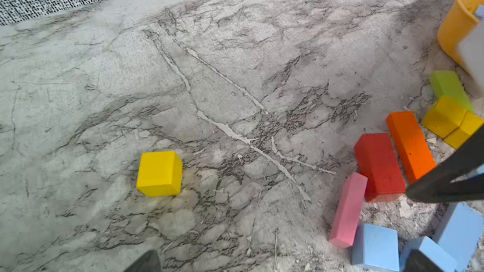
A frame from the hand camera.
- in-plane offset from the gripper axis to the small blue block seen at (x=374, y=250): 8 cm to the right / 9 cm down
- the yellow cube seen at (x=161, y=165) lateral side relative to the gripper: left
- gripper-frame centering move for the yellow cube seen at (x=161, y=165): 10 cm to the left / 4 cm down
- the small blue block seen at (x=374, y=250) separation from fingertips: 14 cm
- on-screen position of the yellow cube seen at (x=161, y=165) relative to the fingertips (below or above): above
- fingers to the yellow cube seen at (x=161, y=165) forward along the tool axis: 11 cm
